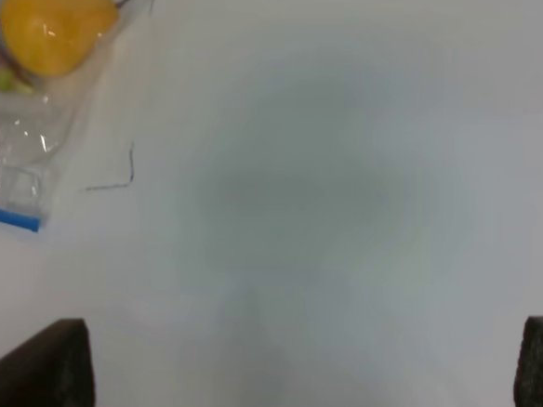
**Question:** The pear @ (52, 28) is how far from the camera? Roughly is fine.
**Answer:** 443mm.

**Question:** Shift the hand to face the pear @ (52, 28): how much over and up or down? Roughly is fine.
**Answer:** Left 183mm and up 41mm.

